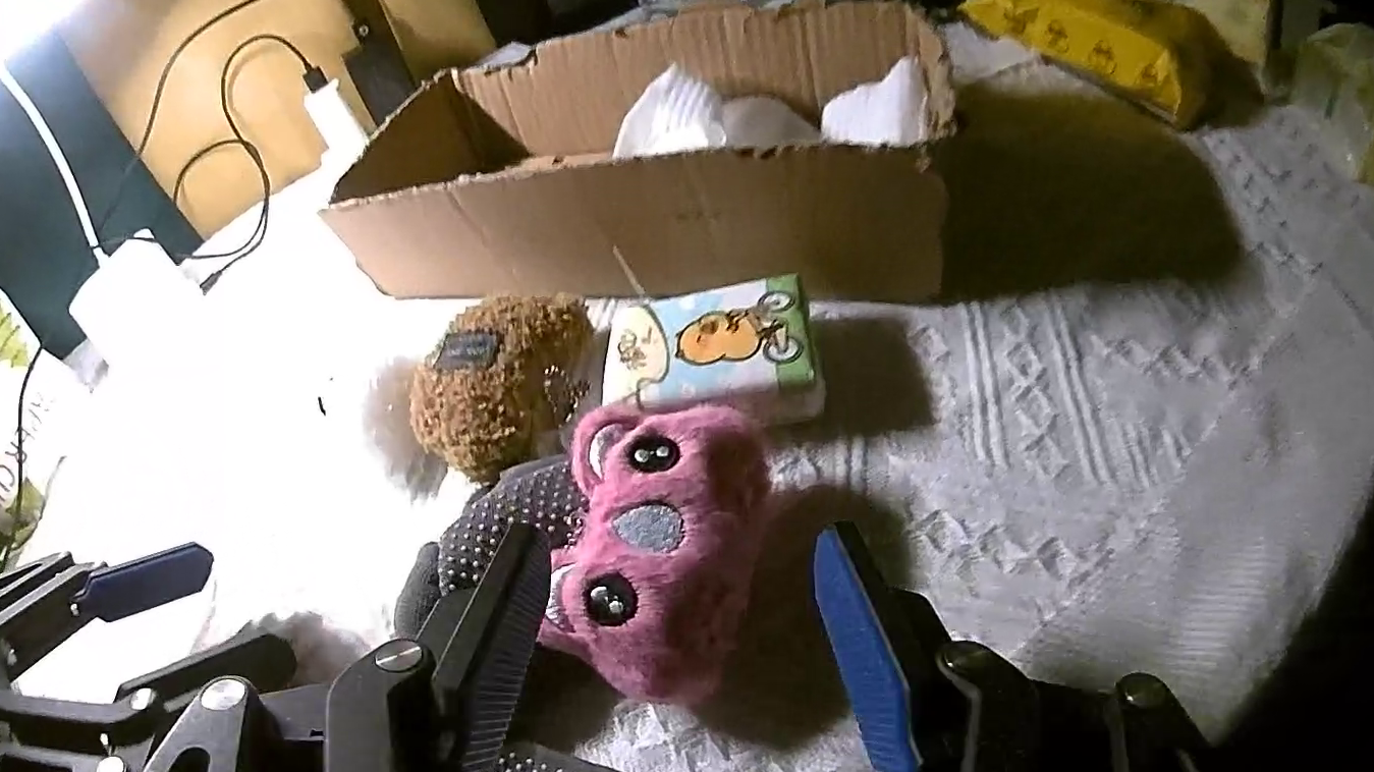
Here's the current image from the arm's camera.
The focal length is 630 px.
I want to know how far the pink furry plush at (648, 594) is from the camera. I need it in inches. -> 5.2 in.
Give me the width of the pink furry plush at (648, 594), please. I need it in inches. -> 1.7 in.
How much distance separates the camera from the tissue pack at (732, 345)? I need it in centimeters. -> 18.2 cm.
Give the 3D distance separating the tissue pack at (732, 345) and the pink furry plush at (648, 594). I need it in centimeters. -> 7.9 cm.
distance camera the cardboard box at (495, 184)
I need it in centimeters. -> 20.1 cm.
